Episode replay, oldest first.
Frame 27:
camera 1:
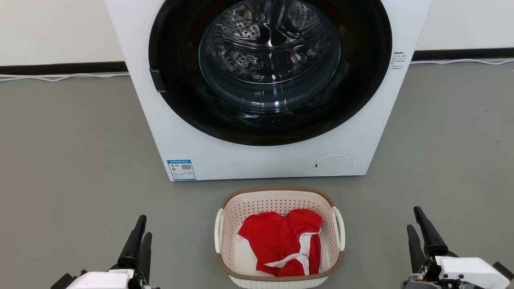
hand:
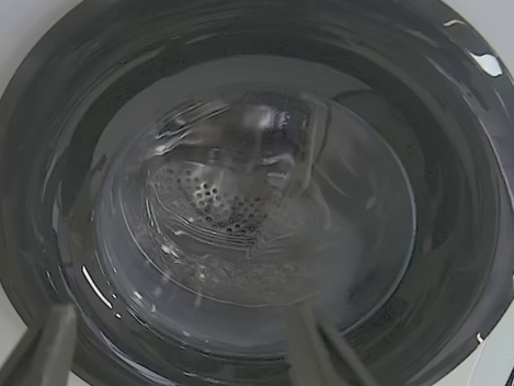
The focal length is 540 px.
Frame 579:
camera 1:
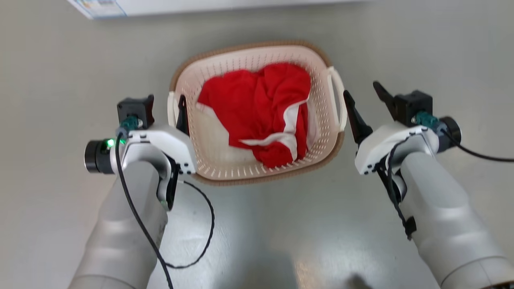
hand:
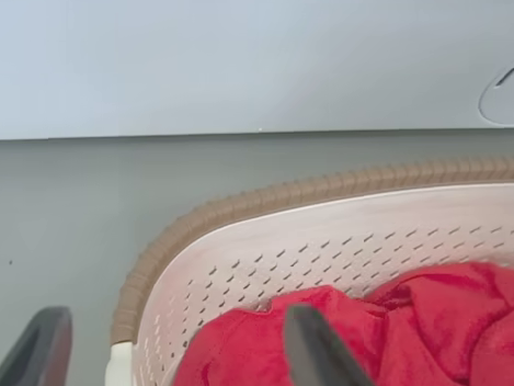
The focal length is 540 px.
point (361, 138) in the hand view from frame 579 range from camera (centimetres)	43.5
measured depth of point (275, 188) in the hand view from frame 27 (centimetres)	52.5
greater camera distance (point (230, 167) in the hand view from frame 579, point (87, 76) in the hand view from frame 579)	point (230, 167) in the hand view from frame 579
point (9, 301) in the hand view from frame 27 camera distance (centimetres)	54.1
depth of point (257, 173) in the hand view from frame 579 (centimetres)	40.5
